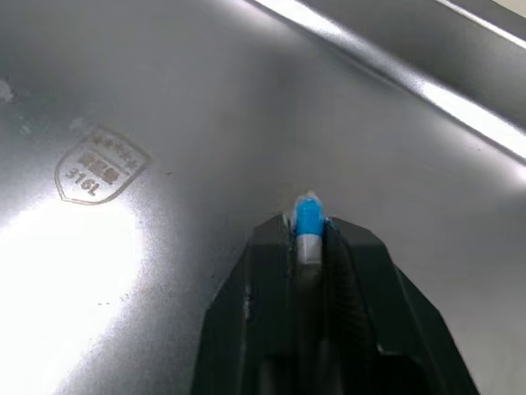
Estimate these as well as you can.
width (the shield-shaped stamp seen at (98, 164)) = 24 millimeters.
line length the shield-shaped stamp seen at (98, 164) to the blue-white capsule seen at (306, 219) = 61 millimeters.
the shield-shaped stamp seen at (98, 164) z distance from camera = 108 millimeters.
